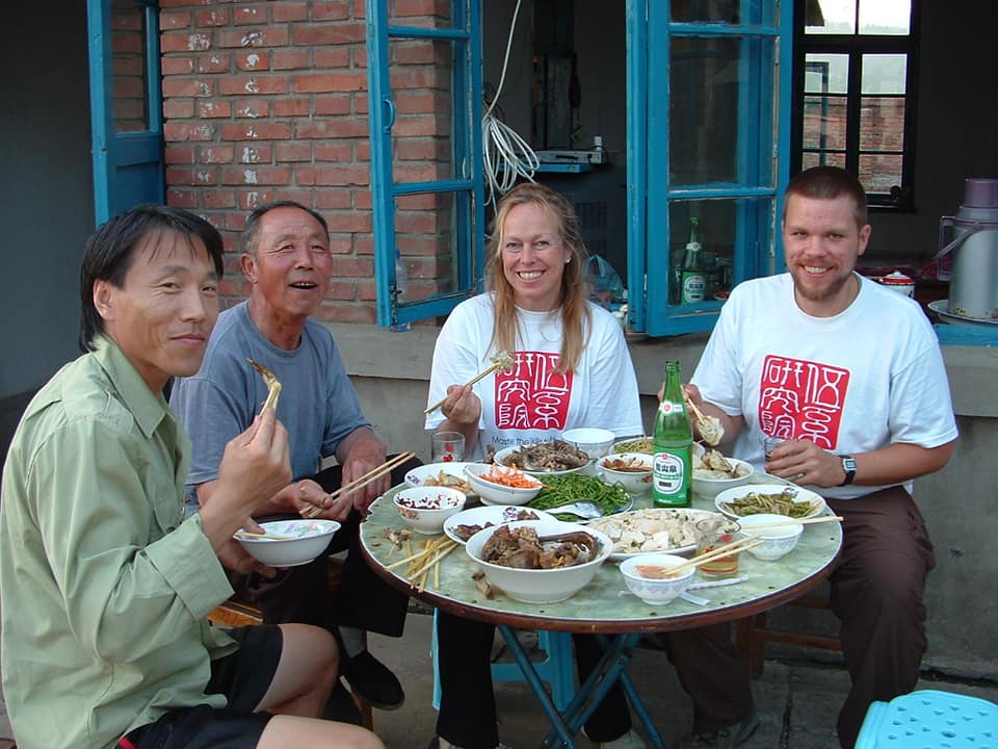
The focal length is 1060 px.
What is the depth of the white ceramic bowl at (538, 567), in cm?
199.0
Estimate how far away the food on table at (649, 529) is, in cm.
223.2
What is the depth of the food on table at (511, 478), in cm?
249.2
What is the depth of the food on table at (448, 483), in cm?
259.2
